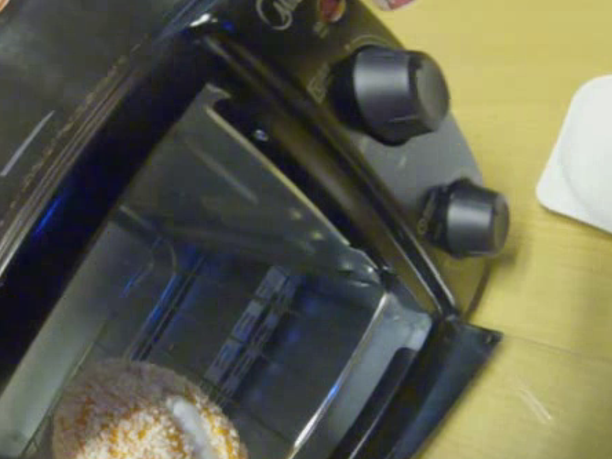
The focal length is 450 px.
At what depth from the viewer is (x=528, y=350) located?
18.6 cm

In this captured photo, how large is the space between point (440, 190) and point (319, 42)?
0.250ft

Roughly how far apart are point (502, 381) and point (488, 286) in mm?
58

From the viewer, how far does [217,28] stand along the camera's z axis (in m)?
0.098

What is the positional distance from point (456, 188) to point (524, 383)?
10.1 cm

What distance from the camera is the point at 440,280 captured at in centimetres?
18.1

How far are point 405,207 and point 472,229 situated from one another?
30 millimetres

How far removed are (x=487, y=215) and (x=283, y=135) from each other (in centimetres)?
8.3

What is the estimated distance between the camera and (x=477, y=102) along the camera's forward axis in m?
0.314

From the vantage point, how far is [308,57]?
118mm

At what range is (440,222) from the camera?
0.164 metres

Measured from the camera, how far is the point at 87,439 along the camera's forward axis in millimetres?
92

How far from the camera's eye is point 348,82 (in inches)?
5.02

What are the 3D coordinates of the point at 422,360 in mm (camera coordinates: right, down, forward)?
(55, 63, 192)

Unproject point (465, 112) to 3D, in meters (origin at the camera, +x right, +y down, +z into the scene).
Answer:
(0.124, -0.102, 0.316)

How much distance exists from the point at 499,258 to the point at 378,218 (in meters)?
0.113

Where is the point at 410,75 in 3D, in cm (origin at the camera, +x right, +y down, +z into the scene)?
(3.3, -5.1, 12.2)

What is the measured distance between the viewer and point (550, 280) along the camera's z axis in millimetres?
203
